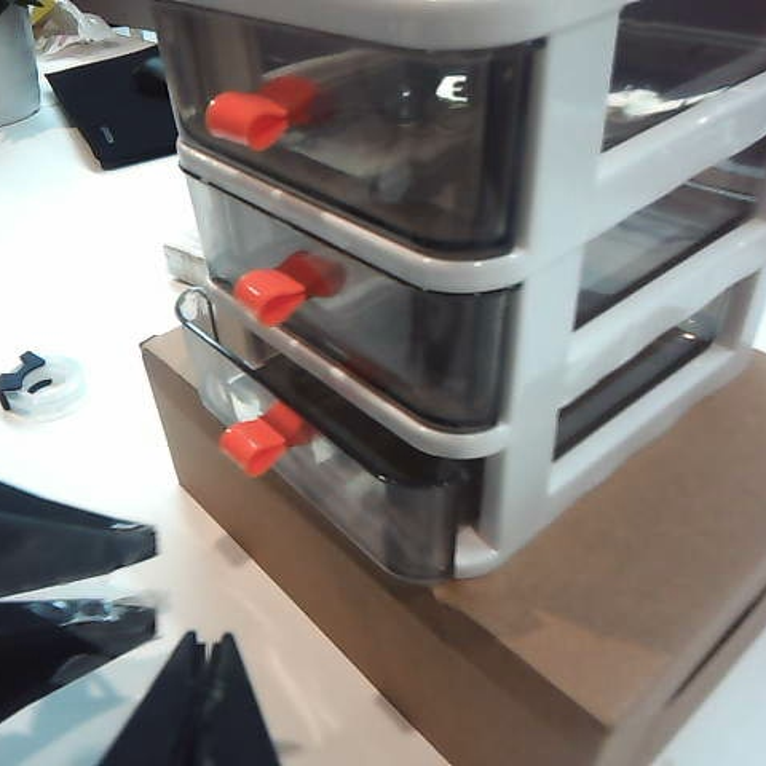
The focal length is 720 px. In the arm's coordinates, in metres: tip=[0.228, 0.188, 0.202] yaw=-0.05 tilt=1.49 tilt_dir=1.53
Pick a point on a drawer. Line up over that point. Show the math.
Drawer: pixel (556, 240)
Going straight down, the gripper lands: below the picture
Offset right in the picture ≈ 0.066 m
Offset up in the picture ≈ 0.087 m
Picture right, in the arm's axes = (cos(yaw), sin(yaw)) = (cos(-0.05), sin(-0.05)) = (0.999, -0.050)
Picture up, in the arm's axes = (-sin(yaw), cos(yaw)) = (0.050, 0.999)
Move = offset right * picture right + offset up * picture up = 0.066 * (0.999, -0.050) + 0.087 * (0.050, 0.999) = (0.070, 0.084) m
New position = tip + move = (0.228, 0.188) + (0.070, 0.084) = (0.298, 0.272) m
Distance to move = sqrt(0.070^2 + 0.084^2) = 0.109 m
Lined up to begin with (within 0.02 m)? 0.109 >= 0.02, so no
